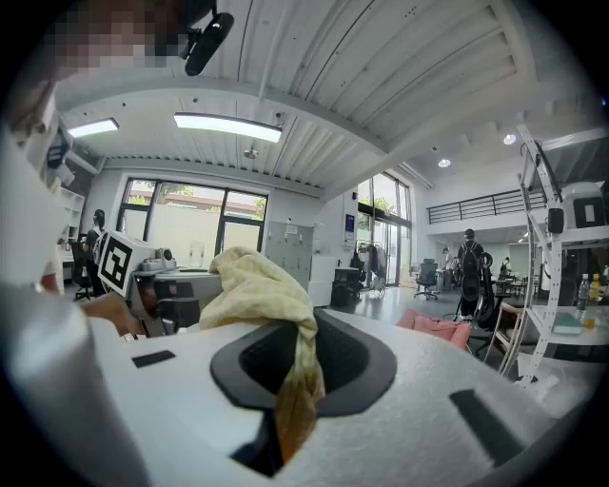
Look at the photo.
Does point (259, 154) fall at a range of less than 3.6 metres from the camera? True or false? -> True
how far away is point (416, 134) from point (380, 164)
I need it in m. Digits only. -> 0.64
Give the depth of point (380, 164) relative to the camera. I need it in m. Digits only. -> 1.78
